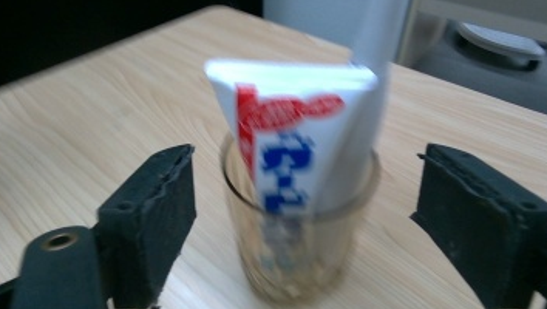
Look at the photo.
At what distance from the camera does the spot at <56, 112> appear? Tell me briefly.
36.3 cm.
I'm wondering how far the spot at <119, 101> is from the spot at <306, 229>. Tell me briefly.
Approximately 29.6 cm.
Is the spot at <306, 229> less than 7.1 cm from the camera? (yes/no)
no
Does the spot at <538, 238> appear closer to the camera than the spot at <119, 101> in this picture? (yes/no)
yes
